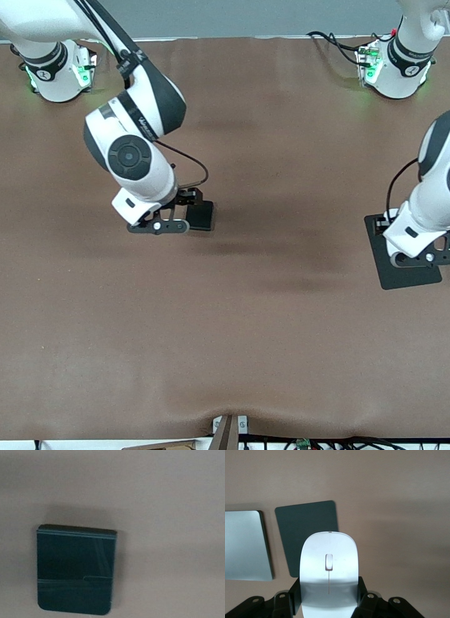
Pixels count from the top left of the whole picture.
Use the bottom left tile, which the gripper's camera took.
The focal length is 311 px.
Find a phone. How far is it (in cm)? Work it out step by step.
Pixel: (76, 570)
Endpoints: (37, 567), (114, 572)
Size in the image = √((114 − 37)² + (572 − 567)²) = 77 px
True size ≈ 7.0 cm
Distance = focal length × true size / size in the image = 311 × 7.0 / 77 = 28.3 cm
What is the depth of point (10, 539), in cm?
29.3
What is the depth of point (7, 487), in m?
0.278
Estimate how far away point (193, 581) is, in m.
0.299
